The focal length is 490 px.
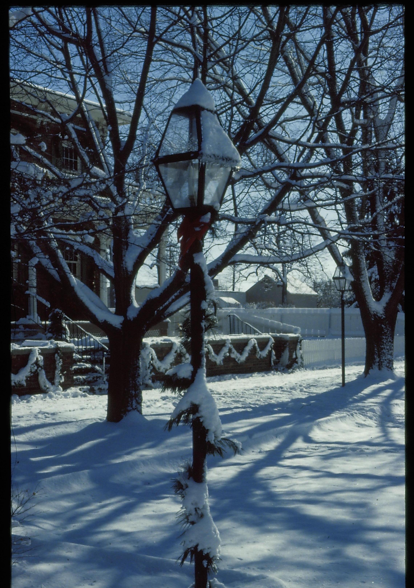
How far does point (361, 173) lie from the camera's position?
11.1 metres

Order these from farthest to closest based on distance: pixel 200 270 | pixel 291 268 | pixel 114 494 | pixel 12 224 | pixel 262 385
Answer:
pixel 262 385
pixel 291 268
pixel 114 494
pixel 12 224
pixel 200 270

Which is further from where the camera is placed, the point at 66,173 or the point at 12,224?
the point at 66,173

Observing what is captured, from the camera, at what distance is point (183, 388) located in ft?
10.4

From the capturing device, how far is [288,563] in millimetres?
3852

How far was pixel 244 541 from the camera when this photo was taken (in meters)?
4.31

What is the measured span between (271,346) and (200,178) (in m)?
14.4

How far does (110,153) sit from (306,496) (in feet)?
20.6

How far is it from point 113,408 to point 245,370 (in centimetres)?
863

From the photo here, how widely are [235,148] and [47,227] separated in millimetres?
1651

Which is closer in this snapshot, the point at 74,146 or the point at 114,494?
the point at 114,494

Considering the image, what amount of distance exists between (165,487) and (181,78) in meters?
7.33

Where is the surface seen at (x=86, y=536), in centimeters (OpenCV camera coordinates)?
(-109, 219, 444)

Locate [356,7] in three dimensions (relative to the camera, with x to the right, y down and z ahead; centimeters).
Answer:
(270, -519, 890)

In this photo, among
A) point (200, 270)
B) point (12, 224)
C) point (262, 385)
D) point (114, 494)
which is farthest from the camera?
point (262, 385)

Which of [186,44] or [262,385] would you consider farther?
[262,385]

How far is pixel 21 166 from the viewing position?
4086 mm

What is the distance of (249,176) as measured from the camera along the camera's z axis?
23.5 feet

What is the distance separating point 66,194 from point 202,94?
5.16ft

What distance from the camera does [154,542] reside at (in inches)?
171

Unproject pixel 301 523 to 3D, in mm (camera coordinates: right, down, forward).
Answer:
(904, 2191, 4688)

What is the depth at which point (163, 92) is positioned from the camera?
9172 millimetres

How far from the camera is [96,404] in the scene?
33.9 feet
